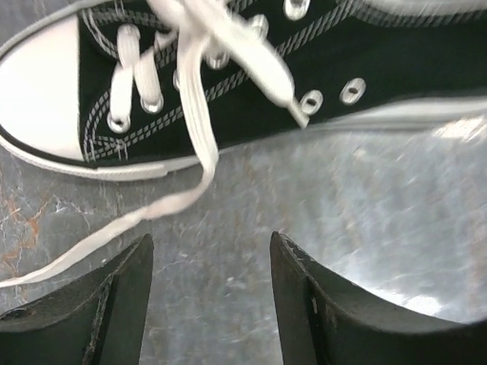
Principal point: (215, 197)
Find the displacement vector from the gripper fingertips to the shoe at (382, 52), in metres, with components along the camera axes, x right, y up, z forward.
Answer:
(0.067, 0.075, -0.005)
